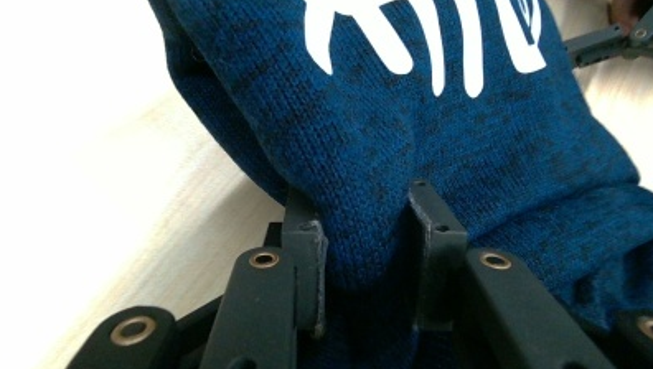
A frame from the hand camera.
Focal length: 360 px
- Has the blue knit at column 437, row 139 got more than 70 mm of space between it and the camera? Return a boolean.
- True
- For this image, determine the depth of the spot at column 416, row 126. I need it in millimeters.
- 112 mm.
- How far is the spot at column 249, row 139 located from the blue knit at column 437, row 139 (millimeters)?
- 63 mm.
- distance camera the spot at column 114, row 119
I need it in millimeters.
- 154 mm.
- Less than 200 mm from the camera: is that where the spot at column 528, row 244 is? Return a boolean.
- True
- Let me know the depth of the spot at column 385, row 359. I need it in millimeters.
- 88 mm.
